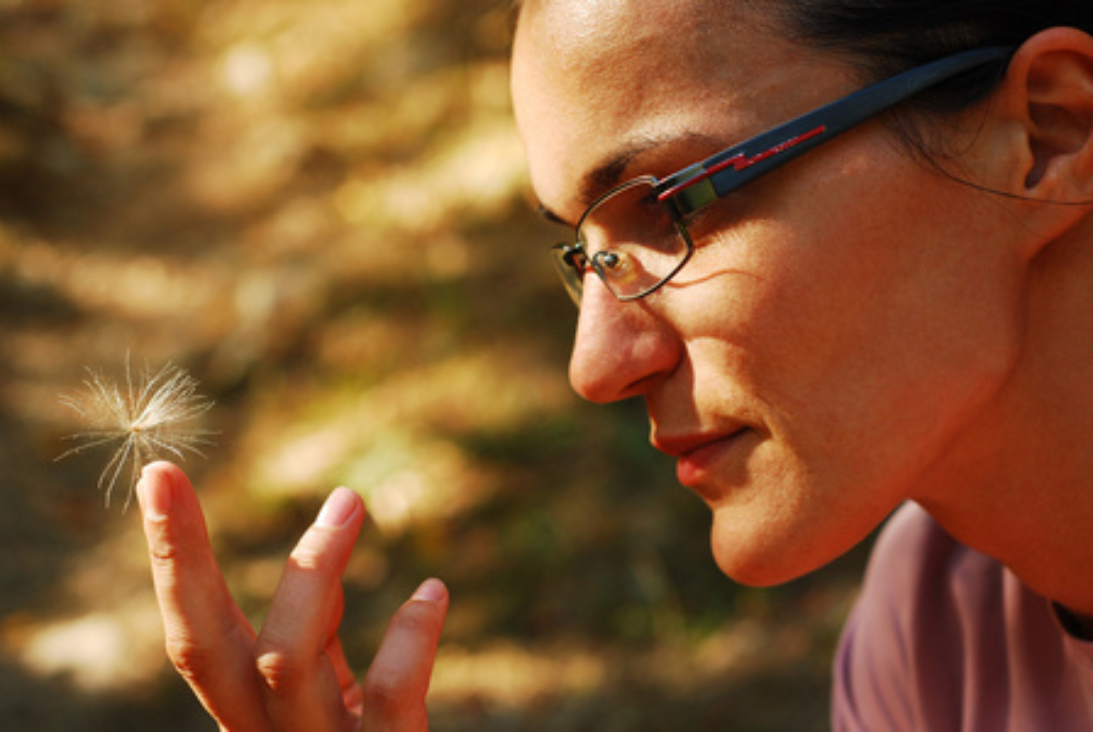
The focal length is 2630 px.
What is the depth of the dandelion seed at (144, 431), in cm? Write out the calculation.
Opposite edges: (57, 460), (182, 368)
Real size ≈ 4.4 cm
Size in pixels = sqrt((182 - 57)^2 + (460 - 368)^2) = 155 px
Depth = focal length * real size / size in pixels = 2630 * 4.4 / 155 = 74.7 cm
